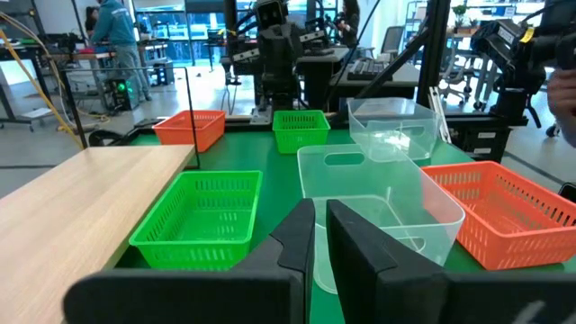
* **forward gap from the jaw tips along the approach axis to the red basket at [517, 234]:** 13.6 cm.
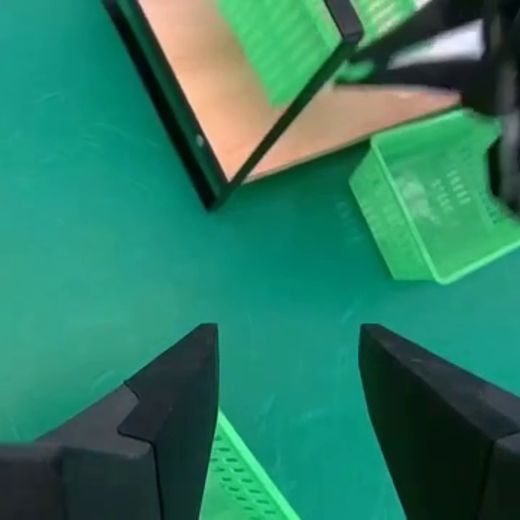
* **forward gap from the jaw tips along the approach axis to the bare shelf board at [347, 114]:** 24.5 cm.
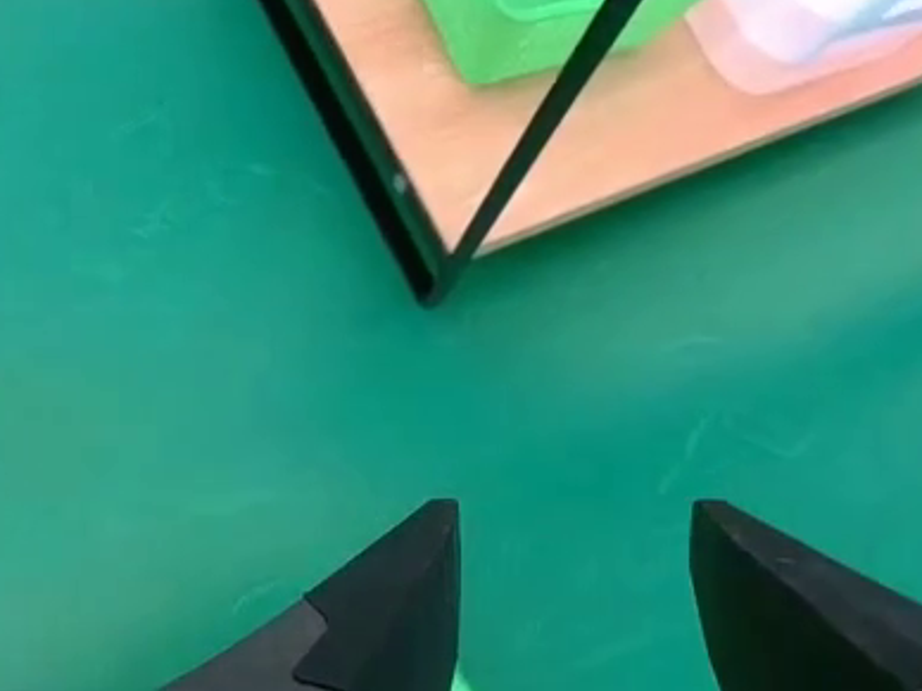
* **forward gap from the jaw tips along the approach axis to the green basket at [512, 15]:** 17.6 cm.
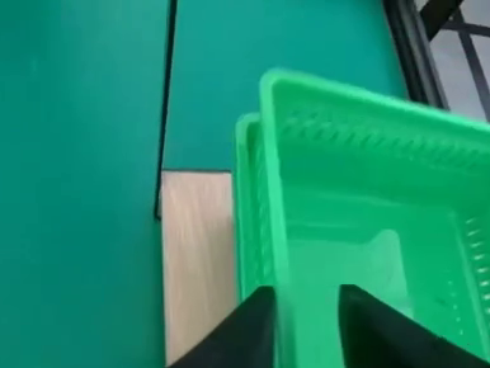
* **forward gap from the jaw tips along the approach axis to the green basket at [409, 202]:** 12.2 cm.
